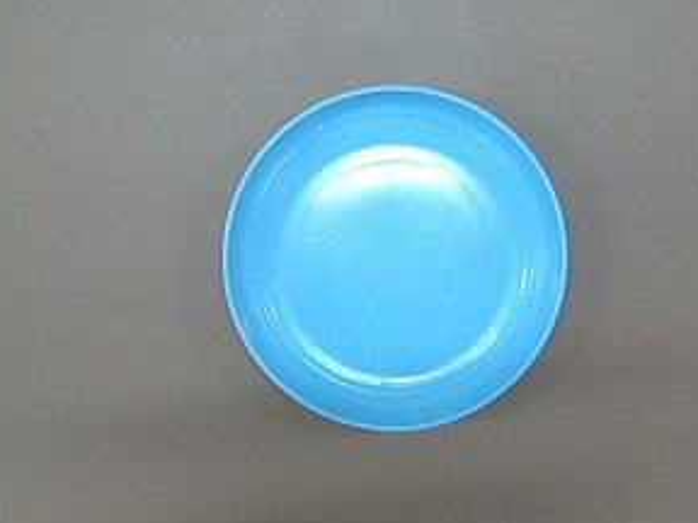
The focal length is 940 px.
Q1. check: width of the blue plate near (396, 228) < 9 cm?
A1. No.

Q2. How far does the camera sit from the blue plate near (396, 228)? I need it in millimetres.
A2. Roughly 554 mm.

